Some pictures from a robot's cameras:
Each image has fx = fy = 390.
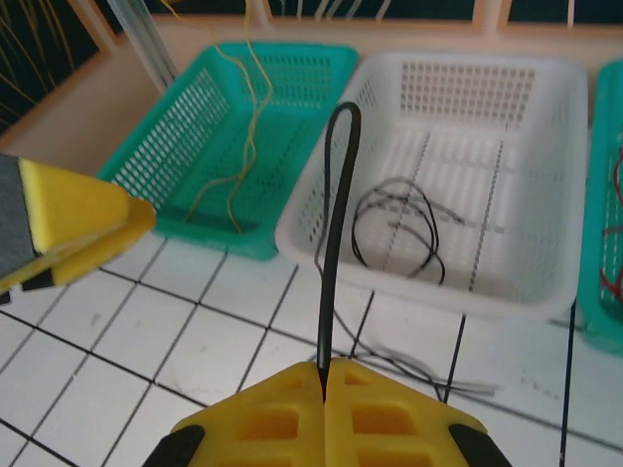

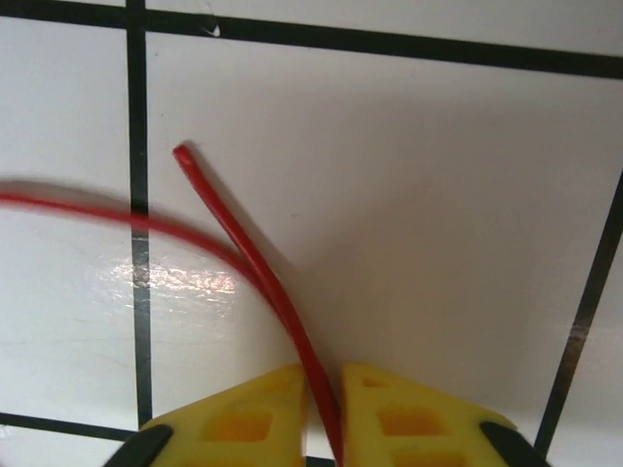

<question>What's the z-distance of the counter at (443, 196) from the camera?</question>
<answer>about 8.0 cm</answer>
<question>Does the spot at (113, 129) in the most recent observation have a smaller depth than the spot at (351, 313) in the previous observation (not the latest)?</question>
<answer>yes</answer>
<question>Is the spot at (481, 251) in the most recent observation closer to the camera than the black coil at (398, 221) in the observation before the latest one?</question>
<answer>yes</answer>
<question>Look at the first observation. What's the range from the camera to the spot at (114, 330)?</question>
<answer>about 48.1 cm</answer>
